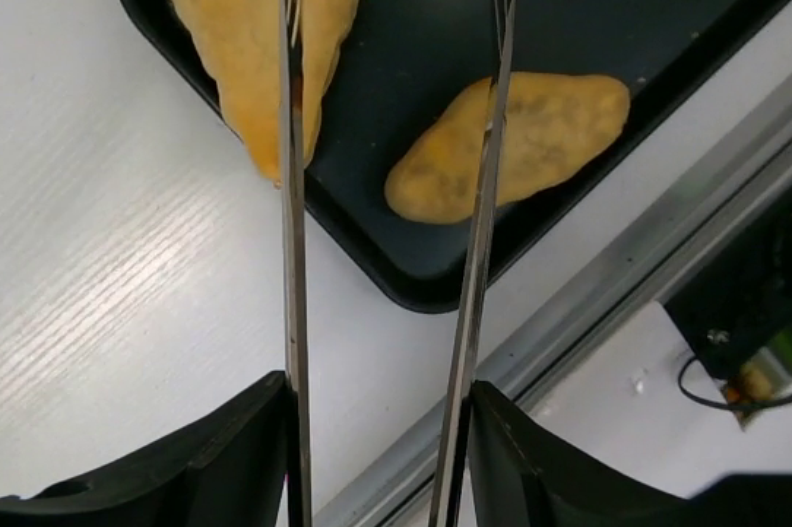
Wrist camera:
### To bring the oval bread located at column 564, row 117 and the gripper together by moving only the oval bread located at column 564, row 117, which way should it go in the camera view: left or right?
Left

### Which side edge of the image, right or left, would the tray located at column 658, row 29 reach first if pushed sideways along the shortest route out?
Right

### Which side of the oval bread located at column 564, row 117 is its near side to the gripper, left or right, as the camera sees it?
Left

